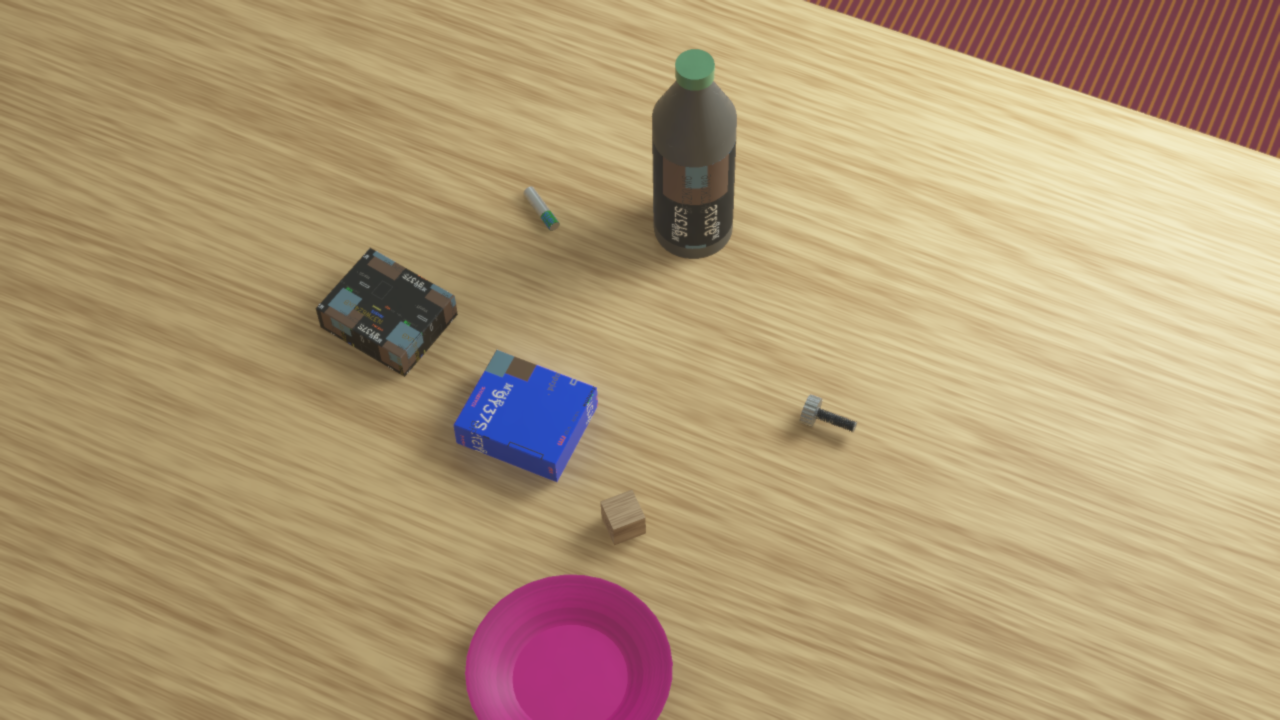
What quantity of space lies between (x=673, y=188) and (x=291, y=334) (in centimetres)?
33.3

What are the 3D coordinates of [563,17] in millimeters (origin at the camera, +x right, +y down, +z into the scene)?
(-69, -307, 1869)

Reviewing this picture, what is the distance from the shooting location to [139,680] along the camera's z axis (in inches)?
60.46

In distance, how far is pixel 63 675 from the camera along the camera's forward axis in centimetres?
153.9

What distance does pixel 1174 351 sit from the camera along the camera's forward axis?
5.488ft

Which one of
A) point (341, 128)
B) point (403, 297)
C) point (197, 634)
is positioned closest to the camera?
point (197, 634)

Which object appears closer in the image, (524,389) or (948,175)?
(524,389)

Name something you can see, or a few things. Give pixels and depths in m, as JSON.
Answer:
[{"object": "cube", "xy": [623, 517], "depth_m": 1.572}, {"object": "box", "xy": [526, 415], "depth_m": 1.617}]

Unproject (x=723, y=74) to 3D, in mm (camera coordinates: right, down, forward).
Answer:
(73, -251, 1832)

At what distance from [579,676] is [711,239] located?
39.2cm

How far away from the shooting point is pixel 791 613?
5.106ft

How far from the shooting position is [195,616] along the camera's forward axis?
61.51 inches

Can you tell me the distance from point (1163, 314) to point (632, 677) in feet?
1.754

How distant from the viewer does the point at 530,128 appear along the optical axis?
5.916 ft

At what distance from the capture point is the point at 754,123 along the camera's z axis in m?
1.802

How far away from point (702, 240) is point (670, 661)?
372 millimetres

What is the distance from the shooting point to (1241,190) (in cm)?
175.6

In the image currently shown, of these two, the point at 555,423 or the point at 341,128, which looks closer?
the point at 555,423
